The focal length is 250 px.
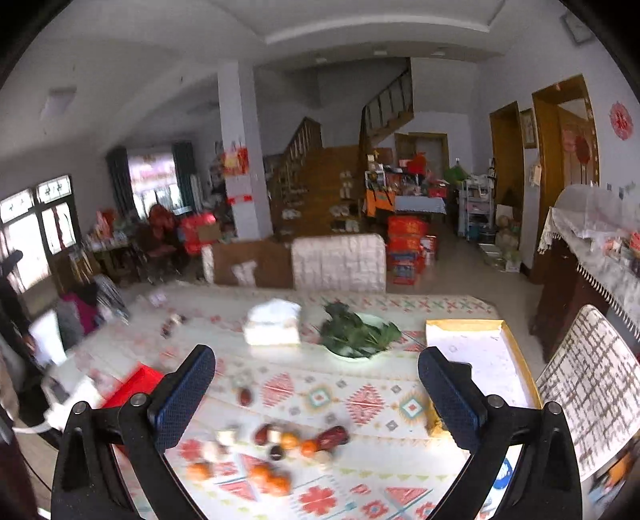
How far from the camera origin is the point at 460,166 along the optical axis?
3732mm

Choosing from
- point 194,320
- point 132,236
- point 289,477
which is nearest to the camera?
point 289,477

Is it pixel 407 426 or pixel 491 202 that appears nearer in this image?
pixel 407 426

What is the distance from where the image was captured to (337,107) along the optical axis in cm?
408.9

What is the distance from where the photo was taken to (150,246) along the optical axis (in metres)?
3.122

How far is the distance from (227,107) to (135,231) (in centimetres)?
222.9

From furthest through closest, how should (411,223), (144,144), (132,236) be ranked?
(144,144)
(132,236)
(411,223)

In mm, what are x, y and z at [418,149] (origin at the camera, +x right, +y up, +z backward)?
(1944, 2412, -3939)

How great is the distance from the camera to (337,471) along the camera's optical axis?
0.292 meters

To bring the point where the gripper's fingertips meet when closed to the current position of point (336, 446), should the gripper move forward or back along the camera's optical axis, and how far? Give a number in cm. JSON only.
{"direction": "forward", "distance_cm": 20.5}

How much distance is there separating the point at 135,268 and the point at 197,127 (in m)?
3.994

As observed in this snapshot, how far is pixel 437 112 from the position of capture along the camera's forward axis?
3430mm

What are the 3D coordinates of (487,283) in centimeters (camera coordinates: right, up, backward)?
(179.1, -8.0, -212.4)

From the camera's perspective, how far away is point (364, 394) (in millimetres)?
435

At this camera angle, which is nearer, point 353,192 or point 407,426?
point 407,426

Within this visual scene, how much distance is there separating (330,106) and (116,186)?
4.990m

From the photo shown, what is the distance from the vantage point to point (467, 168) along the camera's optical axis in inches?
145.70

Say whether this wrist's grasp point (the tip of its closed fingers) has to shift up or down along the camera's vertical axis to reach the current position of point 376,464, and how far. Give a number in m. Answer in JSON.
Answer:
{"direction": "down", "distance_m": 0.258}

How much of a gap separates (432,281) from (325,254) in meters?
1.722

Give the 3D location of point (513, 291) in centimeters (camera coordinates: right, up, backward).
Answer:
(199.5, -15.4, -189.1)

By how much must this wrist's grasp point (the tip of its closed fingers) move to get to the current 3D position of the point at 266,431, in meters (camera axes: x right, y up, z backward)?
(-0.085, -0.228, -0.222)

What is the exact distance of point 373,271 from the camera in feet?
3.390

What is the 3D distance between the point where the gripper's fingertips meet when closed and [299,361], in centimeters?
44.9

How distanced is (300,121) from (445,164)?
300.2 cm

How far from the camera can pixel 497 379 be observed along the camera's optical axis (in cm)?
38.0

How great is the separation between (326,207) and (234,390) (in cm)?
332.9
